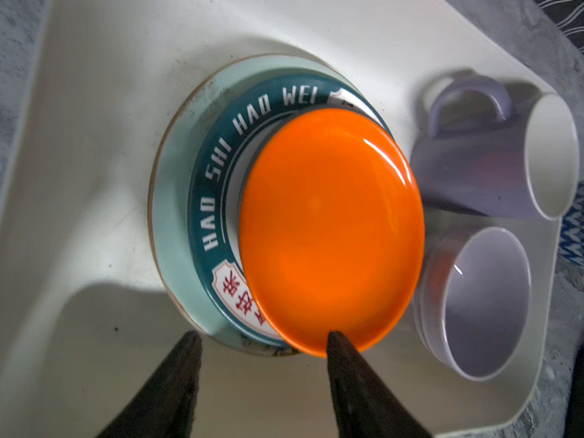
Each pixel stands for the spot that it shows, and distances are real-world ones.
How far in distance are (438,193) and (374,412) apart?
8.64 inches

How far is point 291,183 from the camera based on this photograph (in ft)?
0.51

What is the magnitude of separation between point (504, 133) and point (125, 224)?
0.883 feet

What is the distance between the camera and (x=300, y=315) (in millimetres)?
158

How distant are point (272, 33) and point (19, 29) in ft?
0.49

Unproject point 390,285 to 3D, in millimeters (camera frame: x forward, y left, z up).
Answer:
(186, -69, -44)

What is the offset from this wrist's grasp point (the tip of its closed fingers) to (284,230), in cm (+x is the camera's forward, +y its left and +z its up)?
(5.9, -0.6, 4.0)

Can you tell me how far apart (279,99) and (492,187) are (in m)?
0.17

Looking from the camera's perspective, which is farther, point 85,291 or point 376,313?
point 376,313

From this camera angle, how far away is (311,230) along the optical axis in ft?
0.54

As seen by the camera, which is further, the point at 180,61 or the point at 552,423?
the point at 552,423

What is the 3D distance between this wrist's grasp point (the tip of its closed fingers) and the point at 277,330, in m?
0.05

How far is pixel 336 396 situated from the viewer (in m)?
0.09

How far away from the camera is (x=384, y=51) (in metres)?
0.19

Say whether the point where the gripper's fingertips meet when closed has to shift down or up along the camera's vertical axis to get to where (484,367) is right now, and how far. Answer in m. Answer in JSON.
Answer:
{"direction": "down", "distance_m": 0.067}

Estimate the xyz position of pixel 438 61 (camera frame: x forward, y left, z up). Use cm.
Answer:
(19.8, -11.2, 11.5)

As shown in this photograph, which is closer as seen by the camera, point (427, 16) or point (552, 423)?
point (427, 16)

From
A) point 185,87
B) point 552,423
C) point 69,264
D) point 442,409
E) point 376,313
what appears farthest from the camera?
point 552,423

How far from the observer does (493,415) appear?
219mm

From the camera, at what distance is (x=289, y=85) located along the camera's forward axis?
0.528 feet

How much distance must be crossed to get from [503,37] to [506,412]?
0.38m

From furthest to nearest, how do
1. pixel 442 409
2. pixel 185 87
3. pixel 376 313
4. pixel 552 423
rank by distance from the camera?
pixel 552 423, pixel 442 409, pixel 376 313, pixel 185 87

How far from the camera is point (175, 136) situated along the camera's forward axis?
0.14m

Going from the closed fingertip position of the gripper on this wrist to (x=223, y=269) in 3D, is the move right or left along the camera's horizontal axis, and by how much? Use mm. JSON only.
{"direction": "left", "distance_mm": 32}

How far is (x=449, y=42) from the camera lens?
18.0cm

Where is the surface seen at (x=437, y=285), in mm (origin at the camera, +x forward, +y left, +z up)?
(201, -108, -46)

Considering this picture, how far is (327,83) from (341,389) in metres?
0.17
